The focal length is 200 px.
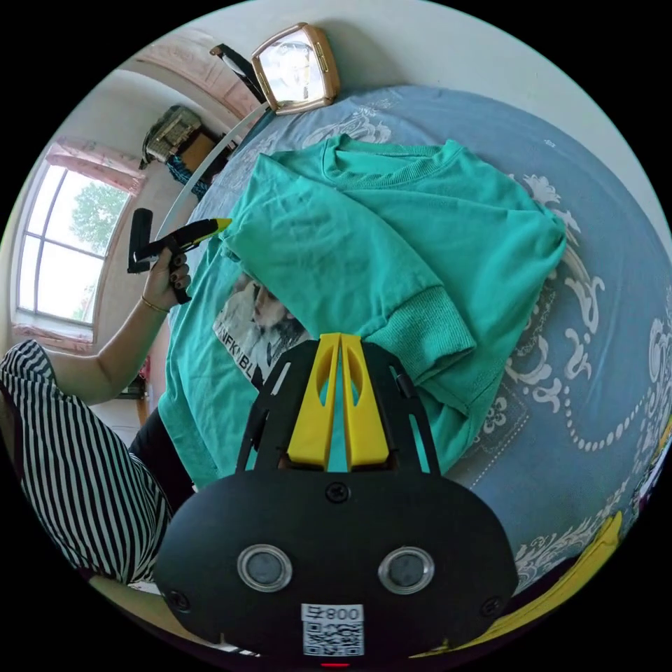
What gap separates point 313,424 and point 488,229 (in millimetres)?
249

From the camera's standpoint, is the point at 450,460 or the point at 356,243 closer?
the point at 450,460

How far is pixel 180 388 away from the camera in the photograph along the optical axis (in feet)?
1.282

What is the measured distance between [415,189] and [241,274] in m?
0.332

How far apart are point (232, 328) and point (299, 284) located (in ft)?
0.572

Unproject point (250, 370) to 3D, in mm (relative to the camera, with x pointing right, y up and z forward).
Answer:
(-142, -49, 295)

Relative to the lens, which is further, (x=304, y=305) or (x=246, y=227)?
(x=246, y=227)

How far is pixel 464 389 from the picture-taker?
15.3 cm

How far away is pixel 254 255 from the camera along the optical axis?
0.300 metres

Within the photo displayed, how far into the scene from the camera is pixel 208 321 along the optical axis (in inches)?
14.48

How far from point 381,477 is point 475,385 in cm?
15.1

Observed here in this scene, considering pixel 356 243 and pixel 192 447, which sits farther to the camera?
pixel 192 447

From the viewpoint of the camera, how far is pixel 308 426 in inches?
2.65

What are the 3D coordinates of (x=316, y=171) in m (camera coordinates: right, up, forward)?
(-0.042, 0.317, 0.288)

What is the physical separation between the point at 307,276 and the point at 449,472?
11.27 inches

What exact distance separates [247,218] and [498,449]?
54.2 centimetres

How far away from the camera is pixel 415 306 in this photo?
170 millimetres

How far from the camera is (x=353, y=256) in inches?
8.84

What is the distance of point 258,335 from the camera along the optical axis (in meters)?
0.298

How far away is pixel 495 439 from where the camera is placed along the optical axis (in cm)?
14.4

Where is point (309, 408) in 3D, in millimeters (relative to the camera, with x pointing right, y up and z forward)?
(-12, -27, 74)

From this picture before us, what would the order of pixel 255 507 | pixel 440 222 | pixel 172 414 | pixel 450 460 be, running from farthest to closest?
pixel 172 414
pixel 440 222
pixel 450 460
pixel 255 507

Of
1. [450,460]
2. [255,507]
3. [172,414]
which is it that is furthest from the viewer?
[172,414]
